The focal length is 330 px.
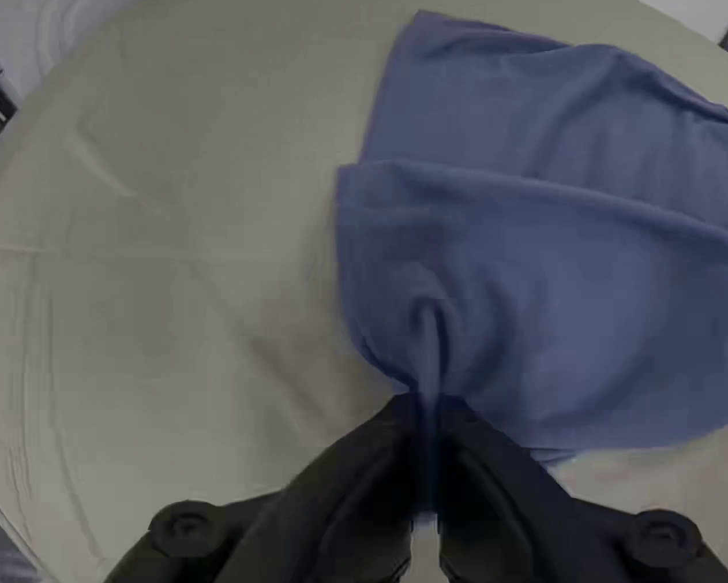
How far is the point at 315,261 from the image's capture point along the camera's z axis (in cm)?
14.8

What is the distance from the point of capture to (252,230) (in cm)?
15.6

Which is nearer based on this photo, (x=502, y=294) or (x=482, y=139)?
(x=502, y=294)

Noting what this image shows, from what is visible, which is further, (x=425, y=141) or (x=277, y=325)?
(x=425, y=141)

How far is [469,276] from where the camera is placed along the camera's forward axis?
133 mm

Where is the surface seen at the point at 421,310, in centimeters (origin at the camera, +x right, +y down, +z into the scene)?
(2.2, 0.8, 12.5)

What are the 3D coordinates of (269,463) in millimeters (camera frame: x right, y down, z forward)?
(-40, 68, 118)

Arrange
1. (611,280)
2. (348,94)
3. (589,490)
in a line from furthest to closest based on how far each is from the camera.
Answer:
(348,94), (611,280), (589,490)

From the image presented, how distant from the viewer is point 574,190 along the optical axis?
13.9 cm

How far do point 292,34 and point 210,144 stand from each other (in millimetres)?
146

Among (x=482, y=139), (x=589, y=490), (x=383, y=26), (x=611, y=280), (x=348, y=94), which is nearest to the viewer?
(x=589, y=490)

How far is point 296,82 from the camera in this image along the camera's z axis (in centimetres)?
20.0

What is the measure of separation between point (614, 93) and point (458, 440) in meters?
0.259

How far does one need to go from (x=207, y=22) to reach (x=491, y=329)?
1.417 ft

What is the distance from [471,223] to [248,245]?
0.347 feet

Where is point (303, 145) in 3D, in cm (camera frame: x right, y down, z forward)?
(-3.7, -8.2, 17.5)

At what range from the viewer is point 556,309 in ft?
0.415

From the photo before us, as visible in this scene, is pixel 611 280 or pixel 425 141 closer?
pixel 611 280

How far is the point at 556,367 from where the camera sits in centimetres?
11.9

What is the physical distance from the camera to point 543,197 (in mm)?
140

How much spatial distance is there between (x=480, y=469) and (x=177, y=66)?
366 mm

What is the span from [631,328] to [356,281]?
0.133 metres

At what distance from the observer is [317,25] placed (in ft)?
0.777
